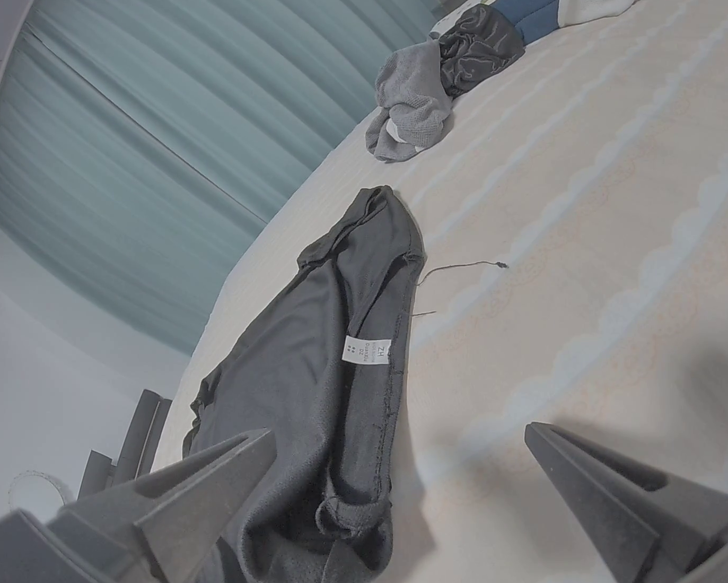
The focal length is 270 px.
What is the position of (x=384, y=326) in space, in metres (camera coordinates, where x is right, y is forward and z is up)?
(0.015, 0.205, -0.026)

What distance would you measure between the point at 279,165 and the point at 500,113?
144.6 cm

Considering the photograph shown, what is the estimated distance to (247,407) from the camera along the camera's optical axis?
317 mm

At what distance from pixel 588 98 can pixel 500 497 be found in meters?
0.296

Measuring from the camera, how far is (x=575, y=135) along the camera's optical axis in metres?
0.154

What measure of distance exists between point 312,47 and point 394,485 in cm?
166.8

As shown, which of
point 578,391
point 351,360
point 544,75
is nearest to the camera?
point 578,391

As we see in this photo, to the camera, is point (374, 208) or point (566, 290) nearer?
point (566, 290)

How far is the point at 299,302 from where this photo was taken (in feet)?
1.198

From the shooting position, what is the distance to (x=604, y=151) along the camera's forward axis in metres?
0.127

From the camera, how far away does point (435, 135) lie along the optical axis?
1.068ft

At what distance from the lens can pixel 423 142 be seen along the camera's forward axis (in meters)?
0.336

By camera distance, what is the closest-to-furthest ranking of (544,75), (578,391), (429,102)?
(578,391), (544,75), (429,102)

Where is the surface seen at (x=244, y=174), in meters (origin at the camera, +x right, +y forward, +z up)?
(-0.698, 1.459, 0.668)

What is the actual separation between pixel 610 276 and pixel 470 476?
11.4cm

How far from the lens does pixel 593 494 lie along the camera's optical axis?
1.73 inches

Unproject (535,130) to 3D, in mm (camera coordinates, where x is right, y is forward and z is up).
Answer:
(147, 192, 143)

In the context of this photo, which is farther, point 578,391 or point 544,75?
point 544,75

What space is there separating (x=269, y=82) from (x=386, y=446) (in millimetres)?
1642

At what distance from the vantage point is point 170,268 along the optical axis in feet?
5.798

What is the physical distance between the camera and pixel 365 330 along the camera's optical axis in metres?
0.223

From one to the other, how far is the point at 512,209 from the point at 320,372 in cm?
20.2

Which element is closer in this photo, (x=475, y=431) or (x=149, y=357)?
(x=475, y=431)
